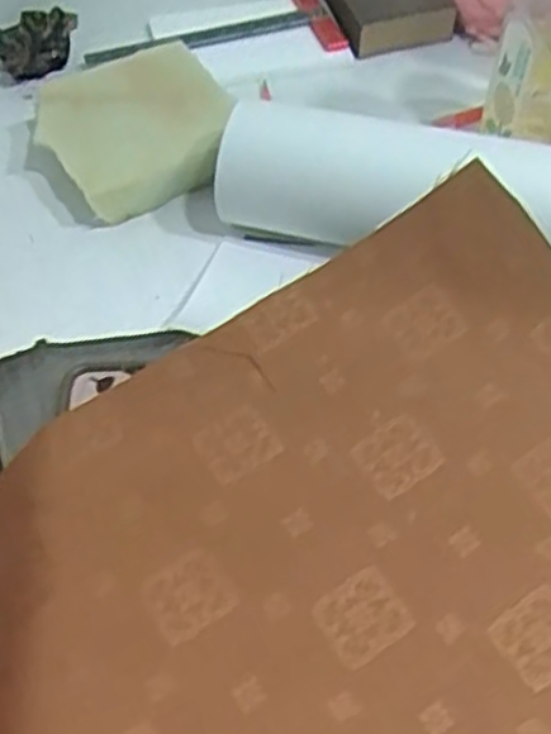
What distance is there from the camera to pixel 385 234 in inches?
16.58

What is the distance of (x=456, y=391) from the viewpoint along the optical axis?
1.279 ft

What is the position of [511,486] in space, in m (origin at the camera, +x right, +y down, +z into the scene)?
(0.099, 0.051, 0.367)

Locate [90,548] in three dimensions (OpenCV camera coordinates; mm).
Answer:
(-76, 75, 345)

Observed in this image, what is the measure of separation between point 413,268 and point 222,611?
0.185 meters

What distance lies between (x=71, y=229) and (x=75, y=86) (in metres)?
0.093

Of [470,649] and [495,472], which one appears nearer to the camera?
[470,649]

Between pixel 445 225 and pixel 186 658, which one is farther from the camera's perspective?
pixel 445 225

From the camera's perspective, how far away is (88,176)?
1.538 ft

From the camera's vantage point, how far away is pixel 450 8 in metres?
0.577

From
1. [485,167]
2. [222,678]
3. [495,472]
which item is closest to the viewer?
[222,678]

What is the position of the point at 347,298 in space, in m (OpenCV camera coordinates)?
(0.034, -0.033, 0.411)

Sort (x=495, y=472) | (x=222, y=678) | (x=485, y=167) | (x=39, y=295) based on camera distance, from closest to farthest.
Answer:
(x=222, y=678), (x=495, y=472), (x=485, y=167), (x=39, y=295)

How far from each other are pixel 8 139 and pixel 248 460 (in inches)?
11.58

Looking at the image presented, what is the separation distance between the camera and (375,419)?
377mm

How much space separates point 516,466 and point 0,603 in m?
0.226

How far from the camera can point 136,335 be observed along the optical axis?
17.05 inches

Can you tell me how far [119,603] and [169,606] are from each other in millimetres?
20

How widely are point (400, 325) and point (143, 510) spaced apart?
0.484 ft

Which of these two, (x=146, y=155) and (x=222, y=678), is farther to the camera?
(x=146, y=155)

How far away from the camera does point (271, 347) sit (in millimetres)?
400

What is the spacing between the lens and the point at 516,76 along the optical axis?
457 millimetres

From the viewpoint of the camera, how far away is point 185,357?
1.303 ft
